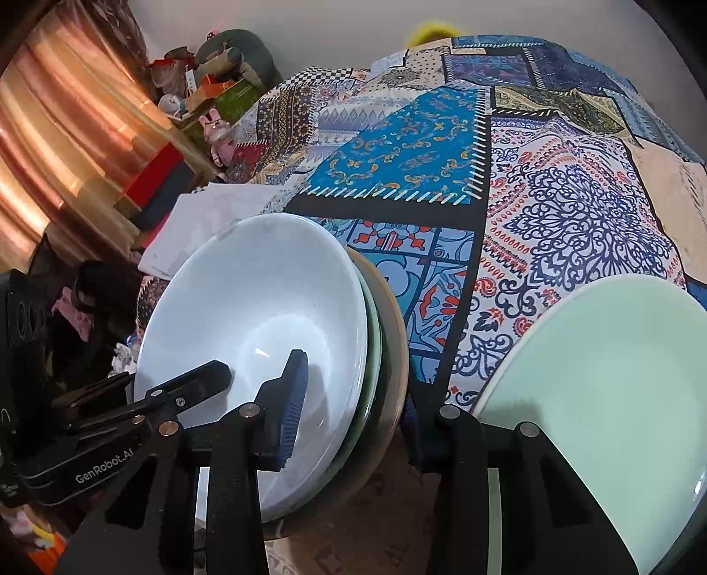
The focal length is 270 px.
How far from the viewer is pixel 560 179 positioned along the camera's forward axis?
5.66 inches

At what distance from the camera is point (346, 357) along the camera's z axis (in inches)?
4.76

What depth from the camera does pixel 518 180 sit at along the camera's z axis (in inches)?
6.75

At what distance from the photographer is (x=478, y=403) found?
0.291 feet

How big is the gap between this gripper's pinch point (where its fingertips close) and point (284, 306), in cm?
5.3

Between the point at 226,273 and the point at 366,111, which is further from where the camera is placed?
the point at 366,111

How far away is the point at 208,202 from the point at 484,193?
0.61 m

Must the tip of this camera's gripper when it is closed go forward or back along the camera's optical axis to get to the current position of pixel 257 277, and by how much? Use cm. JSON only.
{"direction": "forward", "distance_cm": 2.5}

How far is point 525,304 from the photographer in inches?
4.73

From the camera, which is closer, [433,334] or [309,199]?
[433,334]

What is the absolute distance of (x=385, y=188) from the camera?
22.4cm

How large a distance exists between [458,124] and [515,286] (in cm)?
21.2

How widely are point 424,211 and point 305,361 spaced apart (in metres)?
0.14

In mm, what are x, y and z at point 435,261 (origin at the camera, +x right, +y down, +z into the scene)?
(57, -21, 169)

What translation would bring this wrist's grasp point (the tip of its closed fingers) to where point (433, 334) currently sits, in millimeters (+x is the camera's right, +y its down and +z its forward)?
(46, -14, 13)

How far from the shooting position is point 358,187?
0.782 feet

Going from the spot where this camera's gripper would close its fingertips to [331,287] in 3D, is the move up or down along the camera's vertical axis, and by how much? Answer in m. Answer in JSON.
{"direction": "up", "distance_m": 0.040}

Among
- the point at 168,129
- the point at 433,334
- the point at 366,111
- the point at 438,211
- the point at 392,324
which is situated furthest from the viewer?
the point at 168,129

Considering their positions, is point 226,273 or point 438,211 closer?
point 226,273

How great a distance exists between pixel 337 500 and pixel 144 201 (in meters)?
0.95

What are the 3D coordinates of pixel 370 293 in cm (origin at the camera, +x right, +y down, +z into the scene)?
(1.0, 0.0, 10.6)

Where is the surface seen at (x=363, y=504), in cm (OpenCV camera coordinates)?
(0.9, 10.1, 10.3)

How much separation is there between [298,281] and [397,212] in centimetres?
10.6

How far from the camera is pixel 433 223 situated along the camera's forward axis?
18.7cm

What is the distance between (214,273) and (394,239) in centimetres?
12.4

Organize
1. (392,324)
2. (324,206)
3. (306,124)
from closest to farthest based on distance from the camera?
1. (392,324)
2. (324,206)
3. (306,124)

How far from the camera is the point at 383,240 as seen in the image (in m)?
0.19
